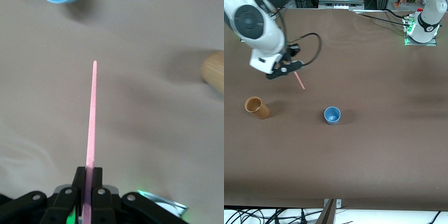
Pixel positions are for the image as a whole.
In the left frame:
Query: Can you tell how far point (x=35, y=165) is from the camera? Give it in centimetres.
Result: Maybe 61.7 cm.
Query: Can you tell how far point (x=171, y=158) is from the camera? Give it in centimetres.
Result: Maybe 57.0 cm.
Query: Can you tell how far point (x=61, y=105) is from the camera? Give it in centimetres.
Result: Maybe 50.8 cm.
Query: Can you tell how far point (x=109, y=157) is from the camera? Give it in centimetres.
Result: Maybe 58.3 cm.
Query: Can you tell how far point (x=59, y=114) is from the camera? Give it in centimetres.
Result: Maybe 52.2 cm.
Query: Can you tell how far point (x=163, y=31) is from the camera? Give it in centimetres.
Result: Maybe 41.3 cm.
